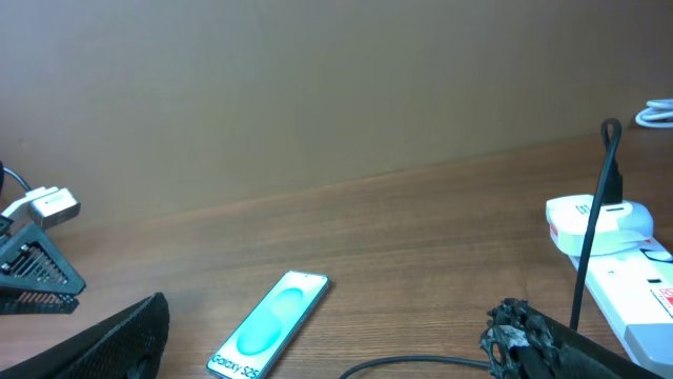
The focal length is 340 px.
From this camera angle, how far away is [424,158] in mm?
608

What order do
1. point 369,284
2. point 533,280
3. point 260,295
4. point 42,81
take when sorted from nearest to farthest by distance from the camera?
point 533,280
point 369,284
point 260,295
point 42,81

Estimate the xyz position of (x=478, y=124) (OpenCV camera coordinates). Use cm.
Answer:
(24.2, -10.6, 56.5)

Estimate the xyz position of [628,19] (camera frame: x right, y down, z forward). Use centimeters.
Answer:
(40.7, -23.3, 46.7)

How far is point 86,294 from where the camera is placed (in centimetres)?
55.2

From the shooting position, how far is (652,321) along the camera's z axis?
0.759ft

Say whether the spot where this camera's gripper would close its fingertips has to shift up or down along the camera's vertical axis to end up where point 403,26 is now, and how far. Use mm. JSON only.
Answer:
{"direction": "up", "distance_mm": 281}

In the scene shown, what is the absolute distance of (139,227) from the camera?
75.5cm

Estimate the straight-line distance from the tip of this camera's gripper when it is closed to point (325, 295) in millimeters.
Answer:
303

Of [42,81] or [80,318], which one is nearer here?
[80,318]

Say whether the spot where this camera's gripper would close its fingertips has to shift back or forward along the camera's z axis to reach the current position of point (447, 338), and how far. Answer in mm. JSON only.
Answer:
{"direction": "forward", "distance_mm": 196}

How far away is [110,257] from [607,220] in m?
0.769

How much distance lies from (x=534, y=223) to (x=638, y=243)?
10.7 centimetres

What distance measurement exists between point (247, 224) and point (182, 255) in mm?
119

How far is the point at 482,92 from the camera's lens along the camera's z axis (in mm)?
541

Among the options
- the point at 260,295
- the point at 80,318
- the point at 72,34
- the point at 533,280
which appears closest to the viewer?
the point at 533,280

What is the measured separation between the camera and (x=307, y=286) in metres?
0.393

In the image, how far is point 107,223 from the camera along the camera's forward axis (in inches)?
32.42

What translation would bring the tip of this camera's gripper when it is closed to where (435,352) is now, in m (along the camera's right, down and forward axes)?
(0.086, 0.102, 0.189)

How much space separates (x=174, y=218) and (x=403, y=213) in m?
0.518

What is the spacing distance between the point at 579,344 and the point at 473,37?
0.536m

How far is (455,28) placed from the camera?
19.93 inches

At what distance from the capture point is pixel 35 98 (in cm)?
69.1

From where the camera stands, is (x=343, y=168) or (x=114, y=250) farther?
(x=114, y=250)

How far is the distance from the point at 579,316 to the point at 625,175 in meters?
0.250

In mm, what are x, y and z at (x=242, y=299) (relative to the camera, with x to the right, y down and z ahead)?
(-112, 137, 421)

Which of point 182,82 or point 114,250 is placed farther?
point 114,250
